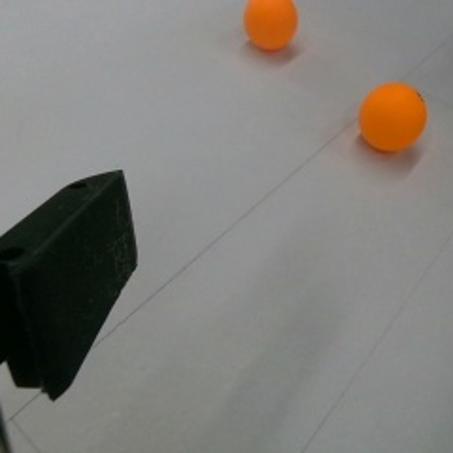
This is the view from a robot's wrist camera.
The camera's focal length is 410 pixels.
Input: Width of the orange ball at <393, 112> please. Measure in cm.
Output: approx. 4 cm
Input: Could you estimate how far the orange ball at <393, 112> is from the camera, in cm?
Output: approx. 23 cm
